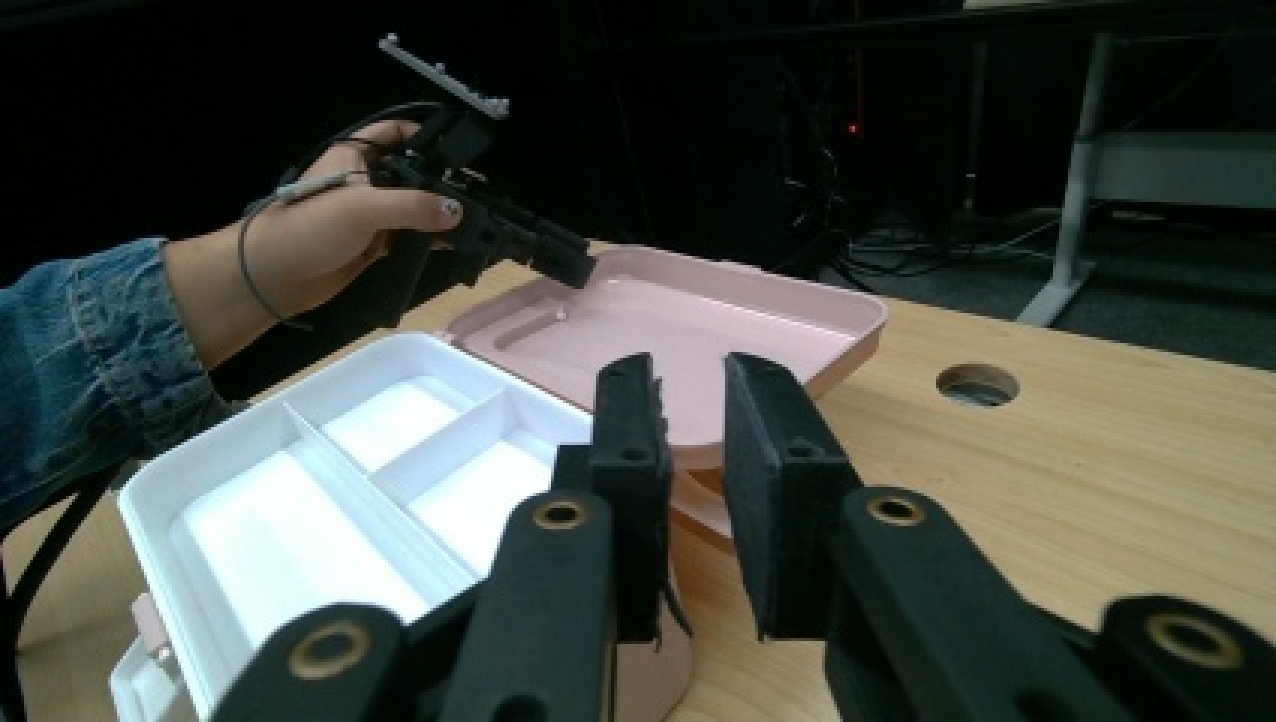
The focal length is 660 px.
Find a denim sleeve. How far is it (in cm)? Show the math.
Position in the image: (109, 386)
Endpoints: (35, 268), (114, 463)
Apparent size = √((114 − 35)² + (463 − 268)²) = 210 px
True size ≈ 10.9 cm
Distance = focal length × true size / apparent size = 660 × 10.9 / 210 = 34.3 cm
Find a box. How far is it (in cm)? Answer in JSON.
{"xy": [335, 500], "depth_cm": 29.8}
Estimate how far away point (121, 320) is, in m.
0.337
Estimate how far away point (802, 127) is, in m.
1.866
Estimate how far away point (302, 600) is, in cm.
25.2
